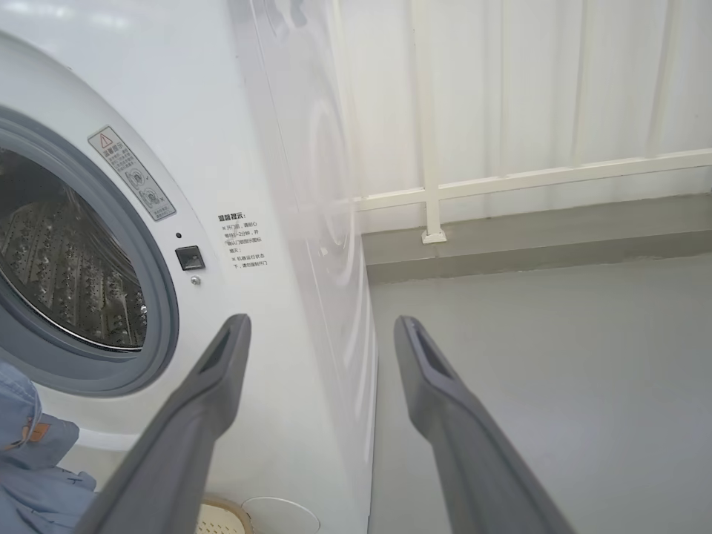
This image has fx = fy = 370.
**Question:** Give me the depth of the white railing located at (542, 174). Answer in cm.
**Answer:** 100.8

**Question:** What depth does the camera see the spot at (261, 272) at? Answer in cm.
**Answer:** 28.1

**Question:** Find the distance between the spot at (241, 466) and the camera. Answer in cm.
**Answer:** 40.2

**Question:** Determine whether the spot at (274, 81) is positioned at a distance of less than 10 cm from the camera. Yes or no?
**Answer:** no

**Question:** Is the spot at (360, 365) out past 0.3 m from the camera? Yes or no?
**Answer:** yes

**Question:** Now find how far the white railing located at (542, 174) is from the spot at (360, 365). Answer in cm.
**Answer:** 77.2

